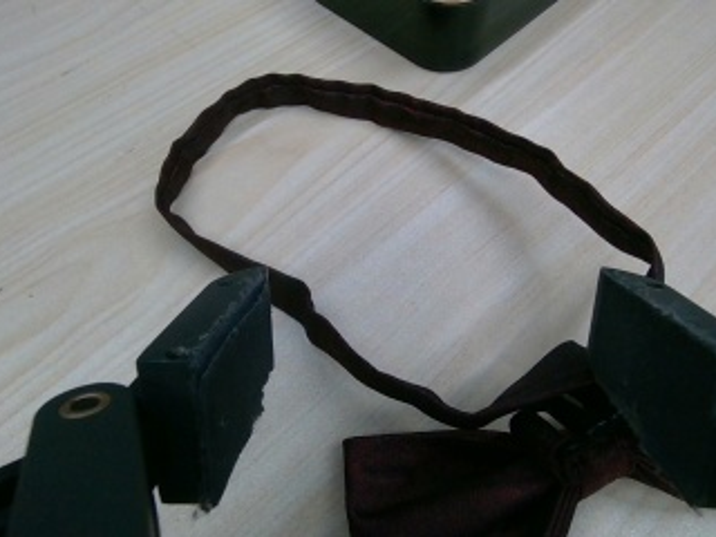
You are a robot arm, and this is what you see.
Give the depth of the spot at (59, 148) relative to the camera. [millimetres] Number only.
194
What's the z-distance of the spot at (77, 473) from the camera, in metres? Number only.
0.056
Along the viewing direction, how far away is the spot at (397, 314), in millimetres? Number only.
152
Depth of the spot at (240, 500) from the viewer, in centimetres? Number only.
13.0
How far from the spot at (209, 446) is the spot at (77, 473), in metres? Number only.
0.018
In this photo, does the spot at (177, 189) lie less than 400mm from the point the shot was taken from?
yes
